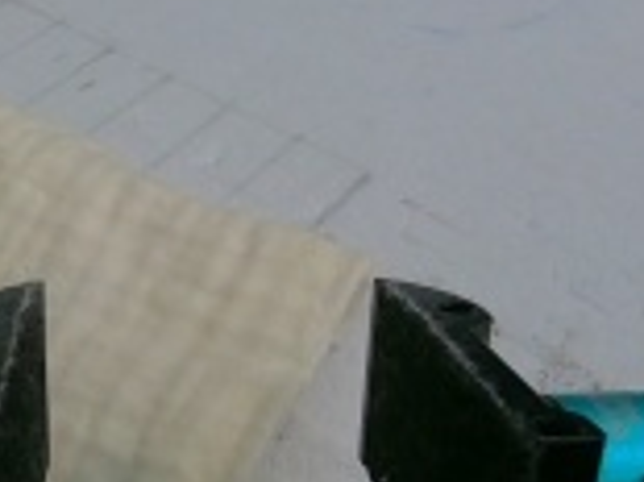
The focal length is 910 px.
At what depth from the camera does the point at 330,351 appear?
0.573 feet

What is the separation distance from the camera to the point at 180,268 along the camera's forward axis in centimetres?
18.5

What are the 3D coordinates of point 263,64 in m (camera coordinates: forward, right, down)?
(0.240, -0.016, -0.045)

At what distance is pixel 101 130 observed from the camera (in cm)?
21.3

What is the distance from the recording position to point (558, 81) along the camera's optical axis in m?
0.249

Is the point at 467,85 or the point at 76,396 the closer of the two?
the point at 76,396

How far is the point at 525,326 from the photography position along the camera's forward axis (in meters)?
0.187

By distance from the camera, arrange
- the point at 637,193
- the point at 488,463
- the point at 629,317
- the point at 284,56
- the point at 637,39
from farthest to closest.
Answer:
the point at 637,39, the point at 284,56, the point at 637,193, the point at 629,317, the point at 488,463

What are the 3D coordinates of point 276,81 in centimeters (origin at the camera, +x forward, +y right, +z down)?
(23.6, -1.3, -4.0)

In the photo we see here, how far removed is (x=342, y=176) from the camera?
0.697 ft

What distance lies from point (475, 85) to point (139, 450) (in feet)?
0.448

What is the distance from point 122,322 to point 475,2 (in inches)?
5.97

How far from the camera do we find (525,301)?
7.56 inches

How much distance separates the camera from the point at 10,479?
75 mm

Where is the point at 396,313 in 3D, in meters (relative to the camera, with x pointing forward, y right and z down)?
(0.099, 0.007, 0.008)

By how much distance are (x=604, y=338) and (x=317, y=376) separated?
0.057m

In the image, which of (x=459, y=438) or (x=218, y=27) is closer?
(x=459, y=438)

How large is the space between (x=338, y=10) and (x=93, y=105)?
0.079m

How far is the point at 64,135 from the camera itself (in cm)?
21.0

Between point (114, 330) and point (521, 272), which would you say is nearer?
point (114, 330)

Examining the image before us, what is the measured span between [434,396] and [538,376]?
93 mm

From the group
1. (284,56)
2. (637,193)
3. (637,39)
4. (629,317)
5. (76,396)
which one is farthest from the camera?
(637,39)

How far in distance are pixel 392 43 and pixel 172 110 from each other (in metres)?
0.065
